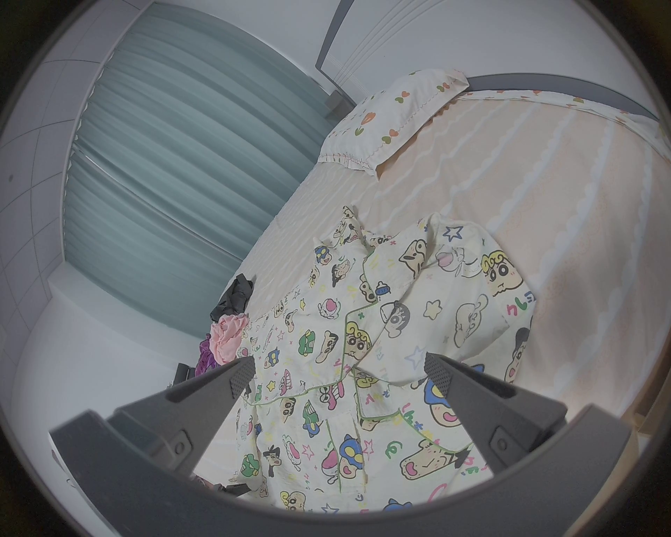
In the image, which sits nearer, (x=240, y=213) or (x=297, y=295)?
(x=297, y=295)

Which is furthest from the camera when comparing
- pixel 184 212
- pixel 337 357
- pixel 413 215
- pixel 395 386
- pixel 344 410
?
pixel 184 212

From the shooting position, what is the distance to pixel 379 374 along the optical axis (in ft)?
0.596

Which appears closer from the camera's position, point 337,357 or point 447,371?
point 447,371

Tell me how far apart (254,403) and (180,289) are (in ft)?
6.945

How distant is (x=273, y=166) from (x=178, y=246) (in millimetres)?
1204

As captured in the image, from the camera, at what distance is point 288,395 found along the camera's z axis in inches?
10.13

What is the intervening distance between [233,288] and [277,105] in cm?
137.8

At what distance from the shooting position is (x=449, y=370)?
0.205 ft

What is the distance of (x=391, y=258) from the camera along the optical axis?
213 millimetres

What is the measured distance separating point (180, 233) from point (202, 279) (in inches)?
22.15

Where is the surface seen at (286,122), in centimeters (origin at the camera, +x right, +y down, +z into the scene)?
(-38.2, -114.1, 114.3)

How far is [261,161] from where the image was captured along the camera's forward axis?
1253mm

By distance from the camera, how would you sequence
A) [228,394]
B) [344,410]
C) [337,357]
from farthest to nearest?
[337,357] → [344,410] → [228,394]

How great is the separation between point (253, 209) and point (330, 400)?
1.599 m

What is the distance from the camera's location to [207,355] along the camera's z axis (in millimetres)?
647

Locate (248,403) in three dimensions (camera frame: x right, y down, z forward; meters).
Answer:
(-0.205, 0.316, 0.337)

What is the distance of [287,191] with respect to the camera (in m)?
1.452

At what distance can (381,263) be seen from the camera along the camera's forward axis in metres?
0.218

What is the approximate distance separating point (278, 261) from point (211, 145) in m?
1.274

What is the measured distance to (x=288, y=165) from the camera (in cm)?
133.4

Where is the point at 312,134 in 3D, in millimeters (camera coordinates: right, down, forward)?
(-187, -1088, 1256)
